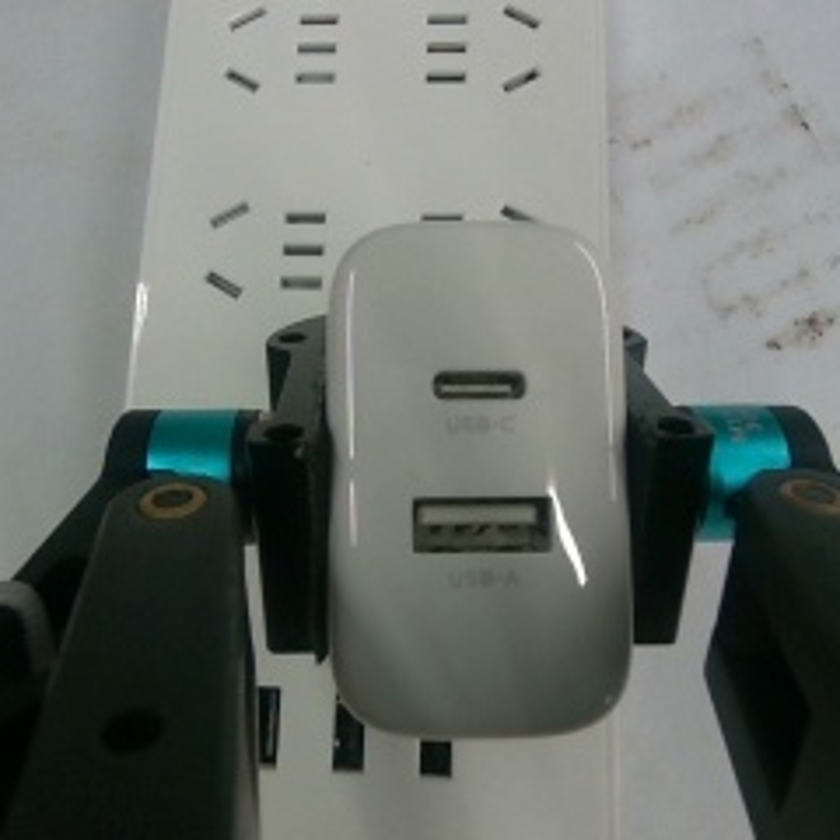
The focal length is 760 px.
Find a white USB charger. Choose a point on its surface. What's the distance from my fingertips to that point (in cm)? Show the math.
Where the fingertips would meet: pixel (447, 463), depth ≈ 11.2 cm
White USB charger: pixel (474, 481), depth ≈ 8.8 cm
Forward = object depth − fingertip depth = 8.8 − 11.2 = -2.4 cm
Right of the fingertips ≈ 0.1 cm
Down from the fingertips ≈ 0.1 cm
Distance = √(forward² + right² + down²) = √((-2.4)² + 0.1² + 0.1²) = 2.4 cm
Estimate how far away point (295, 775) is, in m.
0.121
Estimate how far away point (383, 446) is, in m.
0.088
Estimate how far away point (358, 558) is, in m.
0.087
